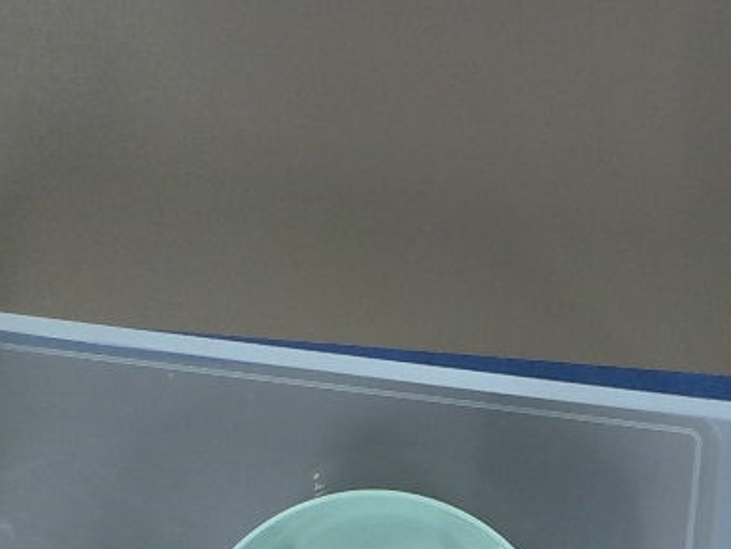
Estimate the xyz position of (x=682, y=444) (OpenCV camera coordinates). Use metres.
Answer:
(0.112, 0.060, 0.304)

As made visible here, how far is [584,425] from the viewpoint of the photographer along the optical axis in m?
0.31

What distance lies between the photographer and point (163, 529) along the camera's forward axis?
317mm

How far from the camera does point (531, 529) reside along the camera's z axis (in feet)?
1.01

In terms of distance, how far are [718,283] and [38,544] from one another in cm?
25.6

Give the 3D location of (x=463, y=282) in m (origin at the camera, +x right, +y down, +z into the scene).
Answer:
(0.035, 0.003, 0.313)

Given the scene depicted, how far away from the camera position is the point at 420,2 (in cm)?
32.0

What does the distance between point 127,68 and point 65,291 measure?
8.3cm

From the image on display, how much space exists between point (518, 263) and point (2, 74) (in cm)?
19.9

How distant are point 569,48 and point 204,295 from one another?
160 mm

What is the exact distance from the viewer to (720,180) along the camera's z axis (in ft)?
1.01

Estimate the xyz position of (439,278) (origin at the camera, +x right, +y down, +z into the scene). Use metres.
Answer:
(0.026, 0.001, 0.314)

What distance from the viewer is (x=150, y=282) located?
0.32 m

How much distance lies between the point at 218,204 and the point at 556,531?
167 mm

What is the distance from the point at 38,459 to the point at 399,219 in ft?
0.50

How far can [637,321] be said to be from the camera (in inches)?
12.11

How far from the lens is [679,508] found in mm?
303

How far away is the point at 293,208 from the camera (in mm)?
320
